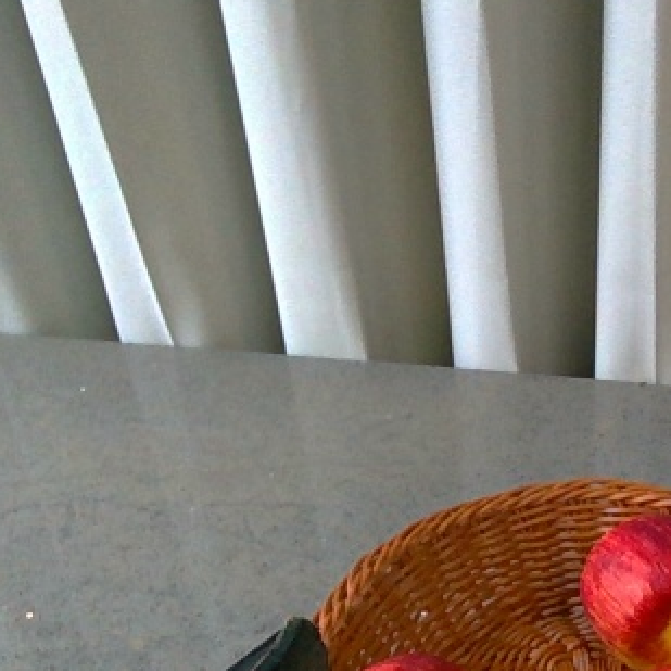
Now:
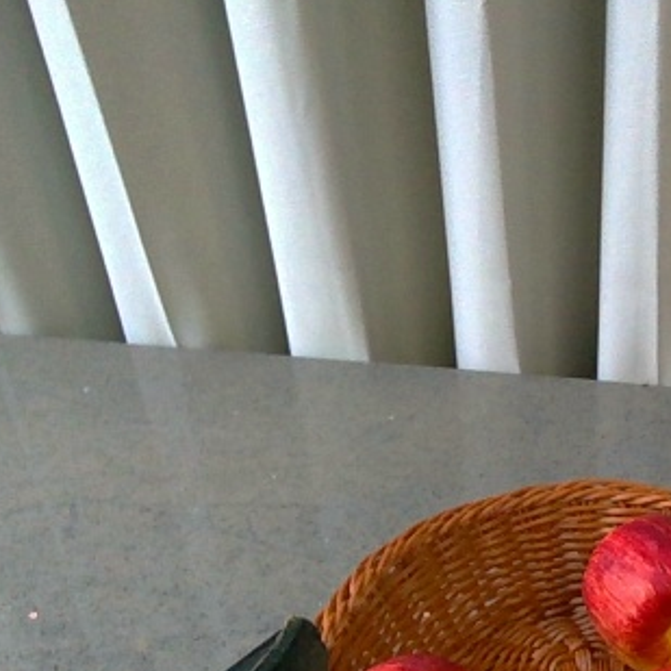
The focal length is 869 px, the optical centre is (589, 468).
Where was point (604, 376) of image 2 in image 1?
[602, 375]
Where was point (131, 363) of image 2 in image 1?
[128, 362]
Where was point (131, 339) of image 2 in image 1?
[127, 339]
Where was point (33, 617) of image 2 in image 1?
[29, 617]
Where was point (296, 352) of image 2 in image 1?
[293, 351]
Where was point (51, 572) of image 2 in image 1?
[47, 572]
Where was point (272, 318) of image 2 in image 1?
[268, 317]
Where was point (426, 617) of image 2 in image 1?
[423, 617]
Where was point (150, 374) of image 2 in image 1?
[147, 373]
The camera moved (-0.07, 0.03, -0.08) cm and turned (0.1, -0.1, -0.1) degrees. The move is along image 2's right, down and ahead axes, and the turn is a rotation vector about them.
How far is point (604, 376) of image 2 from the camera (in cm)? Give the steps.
Same point in image 1: (602, 375)
Lens distortion: small
Without the rotation = (602, 375) rotated by (-0.1, 0.1, 0.1) degrees = (604, 377)
Shift in y = 377 - 376 = 1 px, too small to triangulate
Depth ≈ 70.9 cm
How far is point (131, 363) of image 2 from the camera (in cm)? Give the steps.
Same point in image 1: (128, 362)
Lens distortion: small
Without the rotation = (128, 362) rotated by (-0.1, 0.1, 0.1) degrees = (130, 363)
Shift in x = 130 - 131 = -1 px, too small to triangulate
Depth ≈ 74.6 cm
